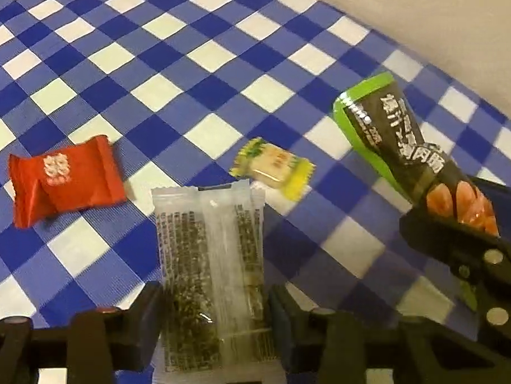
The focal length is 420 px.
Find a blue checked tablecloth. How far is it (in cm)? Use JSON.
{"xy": [94, 21], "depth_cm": 33.3}
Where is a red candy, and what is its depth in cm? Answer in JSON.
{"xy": [62, 184], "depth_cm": 22.1}
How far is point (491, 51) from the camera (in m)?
0.268
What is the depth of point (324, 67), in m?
0.307
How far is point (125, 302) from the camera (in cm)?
21.2
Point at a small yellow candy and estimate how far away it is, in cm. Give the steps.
Location: (273, 167)
Edge pixels: (238, 153), (308, 184)
Apparent size = √((308 − 238)² + (184 − 153)²) = 77 px
True size ≈ 4.7 cm
Depth = focal length × true size / apparent size = 420 × 4.7 / 77 = 25.6 cm
